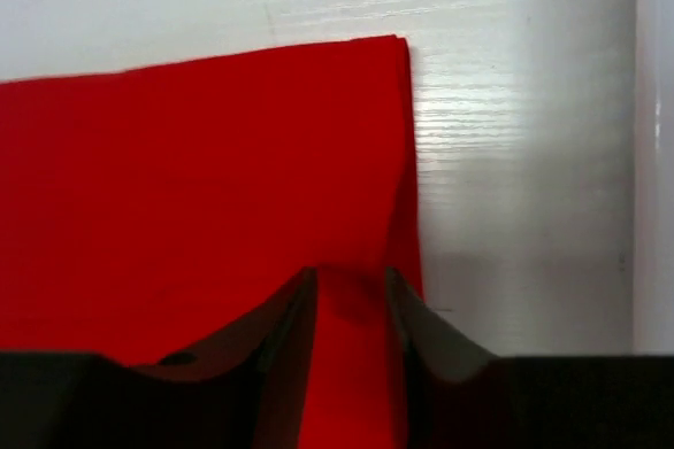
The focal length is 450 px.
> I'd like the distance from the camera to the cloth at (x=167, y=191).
20.9 cm
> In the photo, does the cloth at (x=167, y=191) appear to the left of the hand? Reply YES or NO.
YES
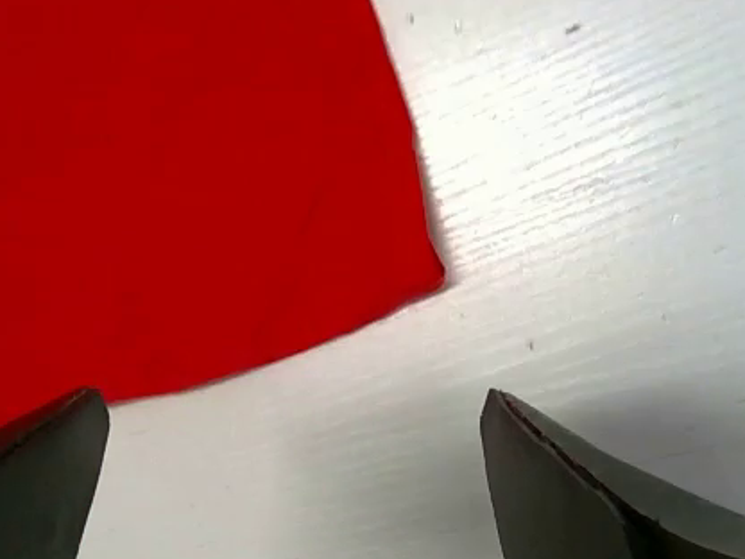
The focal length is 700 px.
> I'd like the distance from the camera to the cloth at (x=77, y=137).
27.4 cm
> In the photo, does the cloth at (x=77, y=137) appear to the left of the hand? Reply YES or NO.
YES
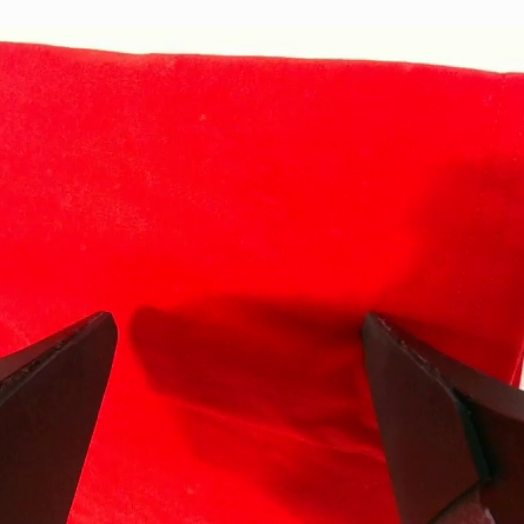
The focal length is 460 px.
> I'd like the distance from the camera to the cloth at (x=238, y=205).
15.0 cm
